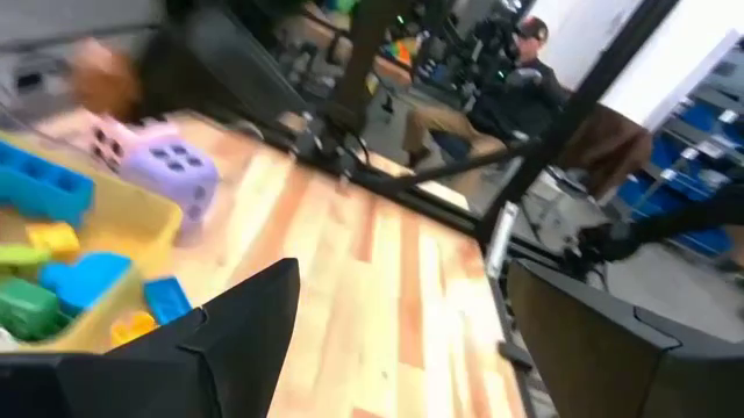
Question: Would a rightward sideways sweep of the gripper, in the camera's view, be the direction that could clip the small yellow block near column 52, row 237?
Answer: no

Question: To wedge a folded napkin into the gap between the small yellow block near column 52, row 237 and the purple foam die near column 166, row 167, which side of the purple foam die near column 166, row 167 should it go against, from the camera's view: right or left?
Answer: left

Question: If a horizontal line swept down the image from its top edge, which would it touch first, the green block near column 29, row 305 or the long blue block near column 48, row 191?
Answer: the long blue block

